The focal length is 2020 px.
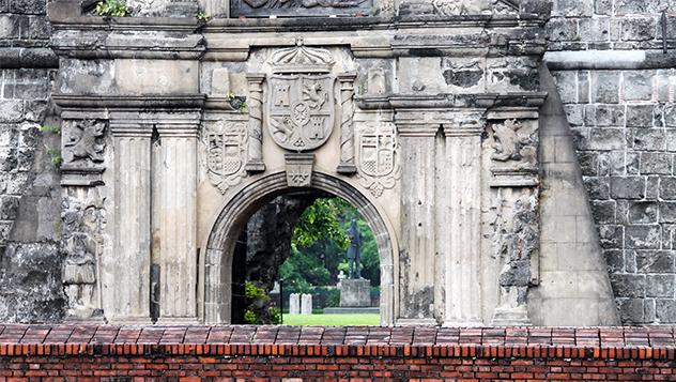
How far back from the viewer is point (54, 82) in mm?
24875

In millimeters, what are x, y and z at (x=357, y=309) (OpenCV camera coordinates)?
(531, 3186, 54344)

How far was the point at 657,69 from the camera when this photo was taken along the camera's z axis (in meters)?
24.5

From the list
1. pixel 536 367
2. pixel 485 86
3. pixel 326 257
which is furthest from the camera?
pixel 326 257

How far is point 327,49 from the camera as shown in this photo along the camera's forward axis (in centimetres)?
2341

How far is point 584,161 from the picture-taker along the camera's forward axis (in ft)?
80.4

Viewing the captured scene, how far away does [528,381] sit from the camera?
15.8m

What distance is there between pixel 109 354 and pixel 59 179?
26.7 ft

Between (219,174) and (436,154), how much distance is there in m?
2.54

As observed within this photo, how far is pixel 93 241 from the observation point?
23453 millimetres

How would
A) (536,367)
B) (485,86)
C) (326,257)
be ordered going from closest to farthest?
1. (536,367)
2. (485,86)
3. (326,257)

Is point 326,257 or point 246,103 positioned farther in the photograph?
point 326,257

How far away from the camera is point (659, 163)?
24.4 meters

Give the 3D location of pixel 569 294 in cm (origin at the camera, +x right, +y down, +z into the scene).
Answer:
(265, 119, 2314)

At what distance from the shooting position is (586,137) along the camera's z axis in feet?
80.5

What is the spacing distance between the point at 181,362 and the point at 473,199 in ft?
25.3

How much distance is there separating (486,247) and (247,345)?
7577 millimetres

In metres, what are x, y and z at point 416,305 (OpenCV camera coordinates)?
(0.89, 1.30, 23.02)

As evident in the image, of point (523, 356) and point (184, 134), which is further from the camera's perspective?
point (184, 134)

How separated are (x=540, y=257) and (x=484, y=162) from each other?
1277 mm

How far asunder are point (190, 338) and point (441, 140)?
7.65 meters

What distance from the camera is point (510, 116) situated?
23.1 m

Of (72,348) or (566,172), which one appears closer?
(72,348)
